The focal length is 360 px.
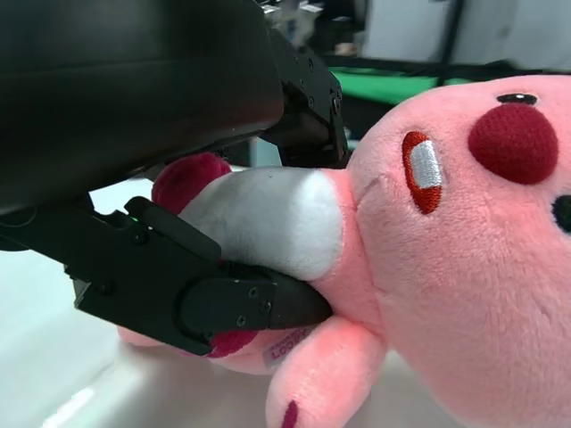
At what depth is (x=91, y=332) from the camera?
0.722 feet

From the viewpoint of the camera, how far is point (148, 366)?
201 mm

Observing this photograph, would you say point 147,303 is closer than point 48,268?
Yes

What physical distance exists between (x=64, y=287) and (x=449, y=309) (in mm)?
268

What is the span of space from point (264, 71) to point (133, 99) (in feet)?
0.107

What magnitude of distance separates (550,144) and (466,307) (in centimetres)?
3.9

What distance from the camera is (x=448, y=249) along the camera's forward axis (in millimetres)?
79

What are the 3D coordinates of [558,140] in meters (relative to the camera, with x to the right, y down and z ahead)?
(0.057, -0.016, 0.075)

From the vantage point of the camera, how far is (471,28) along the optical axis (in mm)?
1158

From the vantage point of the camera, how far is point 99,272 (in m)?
0.074

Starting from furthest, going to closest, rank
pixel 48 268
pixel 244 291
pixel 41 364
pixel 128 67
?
pixel 48 268, pixel 41 364, pixel 244 291, pixel 128 67

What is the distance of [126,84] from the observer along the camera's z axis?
6.1cm

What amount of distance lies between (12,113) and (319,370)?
0.265ft

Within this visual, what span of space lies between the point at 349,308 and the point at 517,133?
59 mm

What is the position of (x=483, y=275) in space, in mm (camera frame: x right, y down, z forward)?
(41, 13, 76)

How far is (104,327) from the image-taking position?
225mm

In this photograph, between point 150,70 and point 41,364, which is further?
point 41,364

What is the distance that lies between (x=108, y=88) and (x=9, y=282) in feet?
0.898

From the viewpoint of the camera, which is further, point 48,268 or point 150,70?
point 48,268

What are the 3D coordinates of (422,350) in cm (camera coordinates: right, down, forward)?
(3.3, 3.5, 8.9)

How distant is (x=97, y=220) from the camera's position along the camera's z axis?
73 mm

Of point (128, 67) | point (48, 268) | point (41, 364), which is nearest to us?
point (128, 67)

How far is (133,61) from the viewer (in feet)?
0.201
